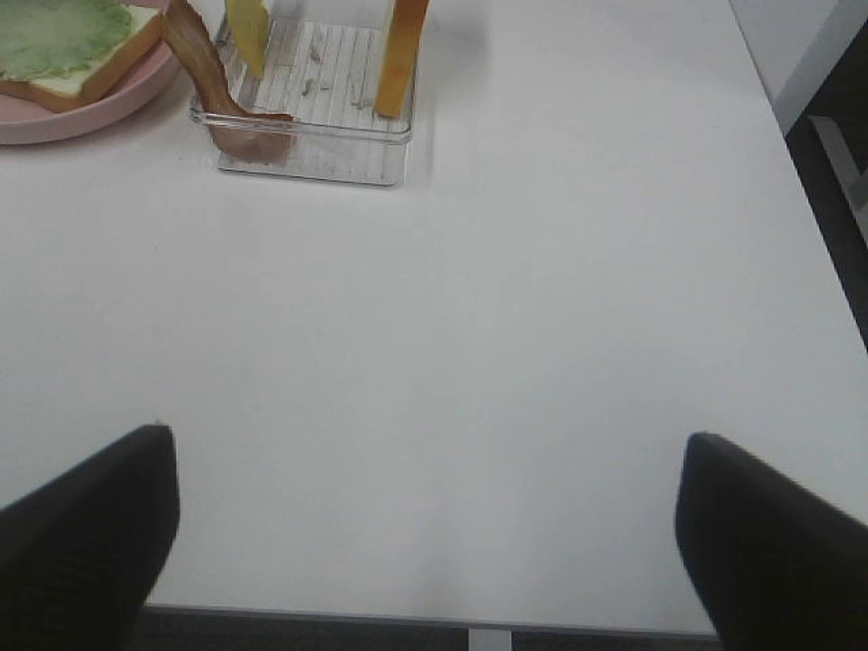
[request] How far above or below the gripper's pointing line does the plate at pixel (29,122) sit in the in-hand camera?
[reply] Up 26 millimeters
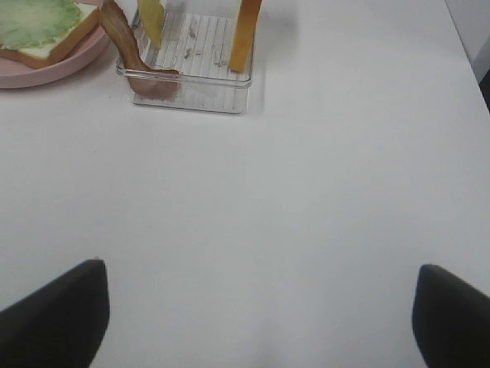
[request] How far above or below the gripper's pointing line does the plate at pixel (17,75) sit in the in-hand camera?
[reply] Up 26 millimeters
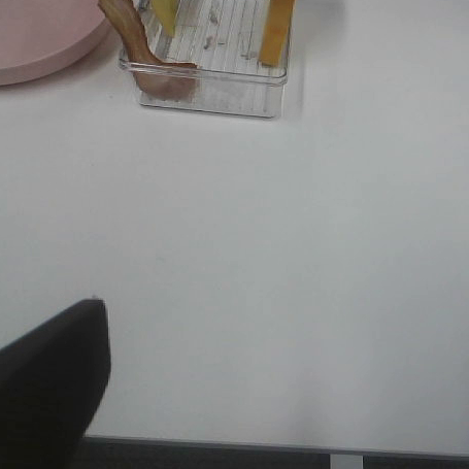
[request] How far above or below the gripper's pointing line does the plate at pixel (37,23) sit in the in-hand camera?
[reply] Up 58 millimeters
